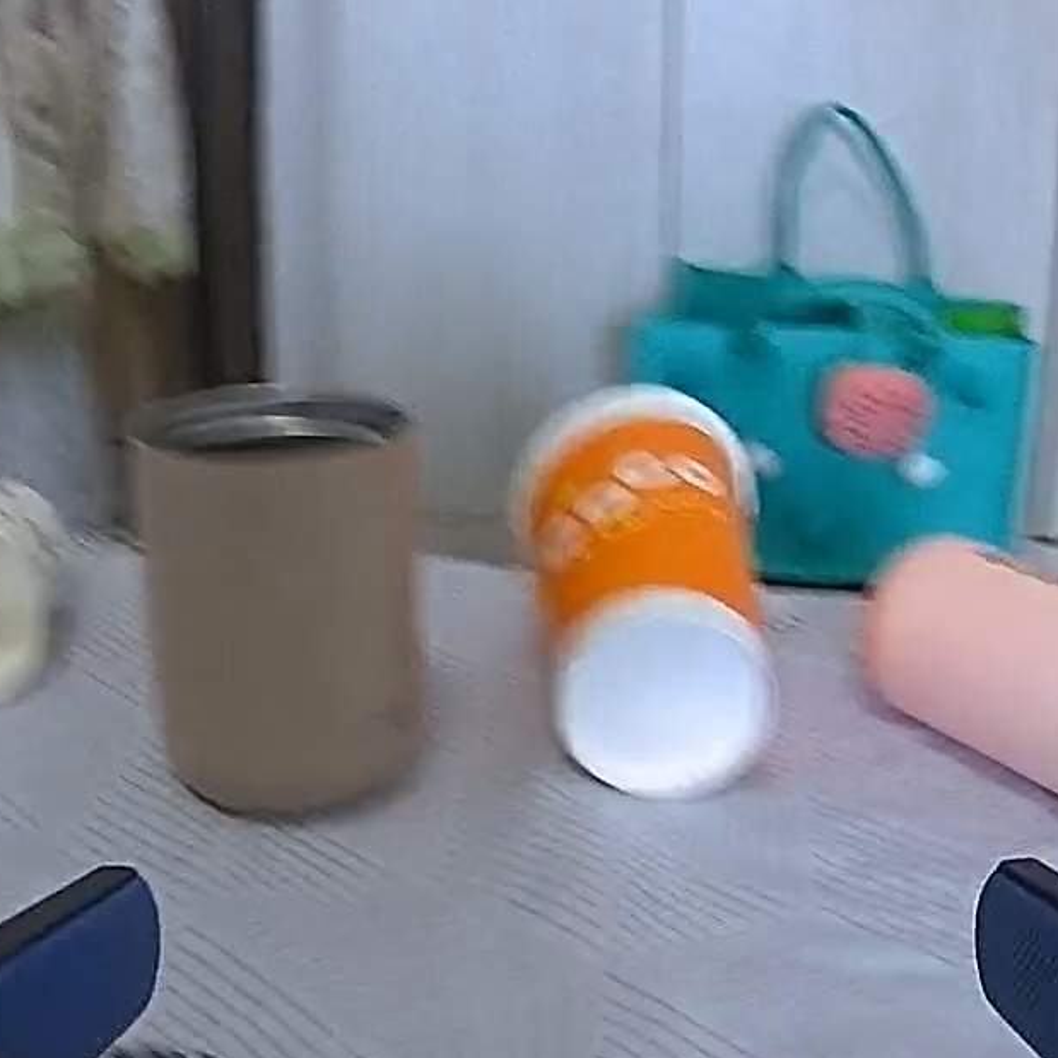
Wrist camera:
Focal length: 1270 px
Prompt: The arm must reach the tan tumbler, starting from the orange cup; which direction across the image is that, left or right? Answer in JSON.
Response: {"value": "left"}

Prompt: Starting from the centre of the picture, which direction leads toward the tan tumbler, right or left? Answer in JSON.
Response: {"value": "left"}

